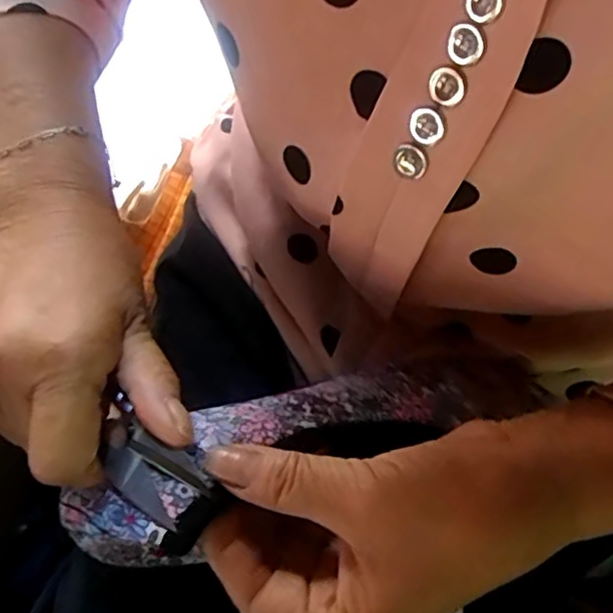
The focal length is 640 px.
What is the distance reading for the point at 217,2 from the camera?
0.249m

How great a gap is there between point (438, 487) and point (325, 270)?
161 millimetres

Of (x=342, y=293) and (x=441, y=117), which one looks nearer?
(x=441, y=117)

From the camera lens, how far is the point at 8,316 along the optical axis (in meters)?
0.230

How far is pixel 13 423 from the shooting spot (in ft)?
0.781

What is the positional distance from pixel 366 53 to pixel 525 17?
0.195ft

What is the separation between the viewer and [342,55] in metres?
0.224

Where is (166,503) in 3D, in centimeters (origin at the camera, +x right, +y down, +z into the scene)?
(-4.9, 6.8, 22.3)

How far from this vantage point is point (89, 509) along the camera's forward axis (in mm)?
241

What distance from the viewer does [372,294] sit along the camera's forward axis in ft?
0.975

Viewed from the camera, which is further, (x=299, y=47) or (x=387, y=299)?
(x=387, y=299)

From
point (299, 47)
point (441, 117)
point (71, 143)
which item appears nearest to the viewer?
point (441, 117)

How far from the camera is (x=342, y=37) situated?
0.220m

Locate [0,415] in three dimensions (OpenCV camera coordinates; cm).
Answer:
(-11.5, 4.1, 24.1)

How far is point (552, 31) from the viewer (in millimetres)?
177

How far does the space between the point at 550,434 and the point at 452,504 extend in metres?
0.049

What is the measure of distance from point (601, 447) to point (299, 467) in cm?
10.0

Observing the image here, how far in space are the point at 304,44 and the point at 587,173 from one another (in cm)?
10.6

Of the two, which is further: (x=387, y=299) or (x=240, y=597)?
(x=387, y=299)

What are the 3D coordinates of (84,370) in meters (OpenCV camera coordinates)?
(-0.077, 0.022, 0.224)

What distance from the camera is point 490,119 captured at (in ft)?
0.646

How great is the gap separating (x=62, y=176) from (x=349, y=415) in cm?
15.4

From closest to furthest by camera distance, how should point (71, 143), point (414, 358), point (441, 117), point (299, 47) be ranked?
point (441, 117) < point (299, 47) < point (71, 143) < point (414, 358)
